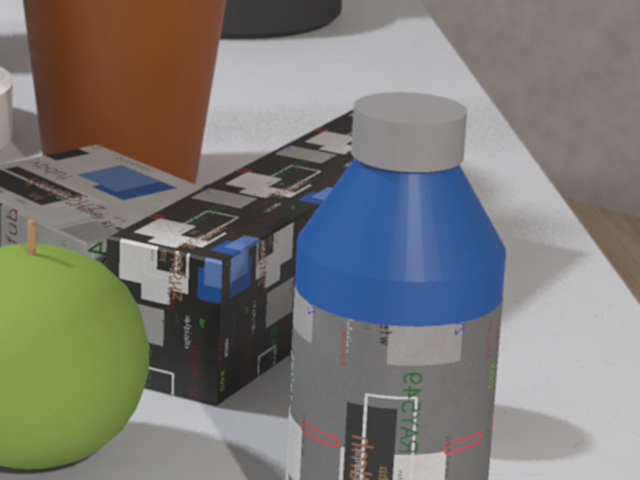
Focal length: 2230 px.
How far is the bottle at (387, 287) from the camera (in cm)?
59.3
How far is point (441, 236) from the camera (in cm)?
57.9
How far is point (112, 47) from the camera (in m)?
0.86
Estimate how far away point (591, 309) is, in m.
0.81
